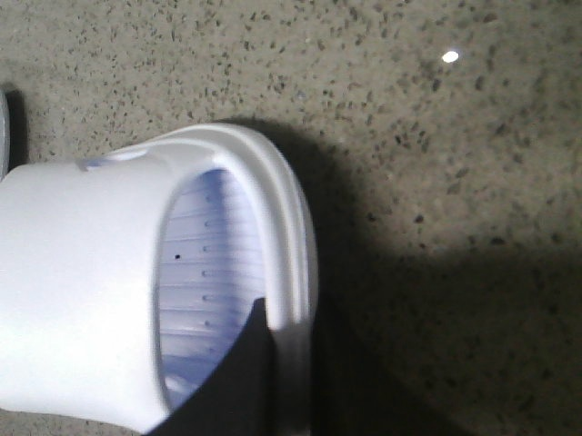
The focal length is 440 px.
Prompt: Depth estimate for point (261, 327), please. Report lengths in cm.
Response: Somewhere near 9.5 centimetres.

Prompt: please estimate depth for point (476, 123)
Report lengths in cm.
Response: Maybe 10.7 centimetres.

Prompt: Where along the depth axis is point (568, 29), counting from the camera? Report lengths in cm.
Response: The depth is 9.5 centimetres.

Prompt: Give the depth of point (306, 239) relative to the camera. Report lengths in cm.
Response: Roughly 10.6 centimetres.

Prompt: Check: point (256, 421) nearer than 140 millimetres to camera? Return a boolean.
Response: true

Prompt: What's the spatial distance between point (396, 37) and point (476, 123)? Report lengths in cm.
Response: It's about 3.3 centimetres.

